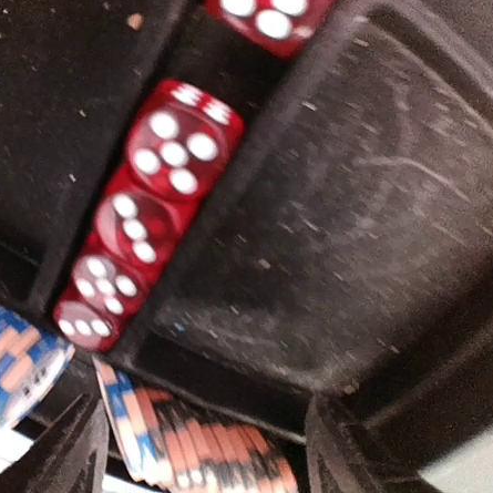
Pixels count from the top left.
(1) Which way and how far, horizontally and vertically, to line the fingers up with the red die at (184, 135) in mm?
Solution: 4mm left and 74mm up
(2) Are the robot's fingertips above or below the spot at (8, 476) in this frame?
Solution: above
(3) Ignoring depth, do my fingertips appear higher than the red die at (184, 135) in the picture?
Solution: no
